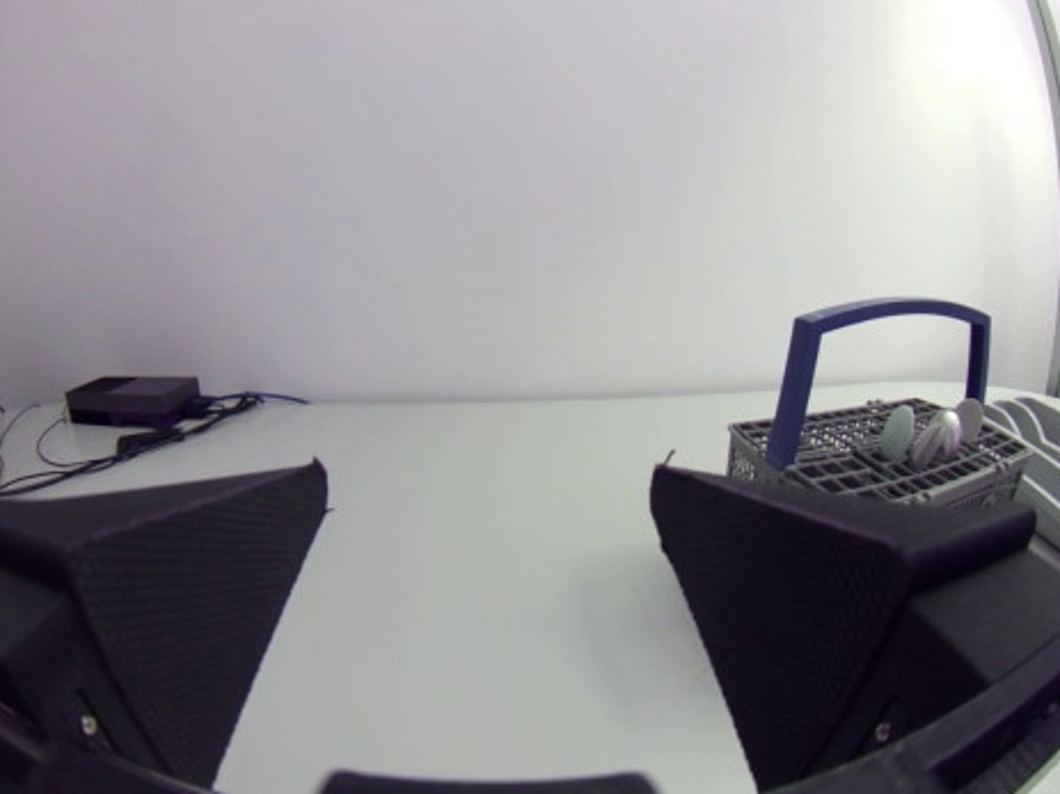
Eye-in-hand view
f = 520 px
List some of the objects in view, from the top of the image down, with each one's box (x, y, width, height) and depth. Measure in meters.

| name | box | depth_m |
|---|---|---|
| black electronic box | [66, 378, 133, 50] | 0.674 |
| spoon | [879, 405, 37, 57] | 0.263 |

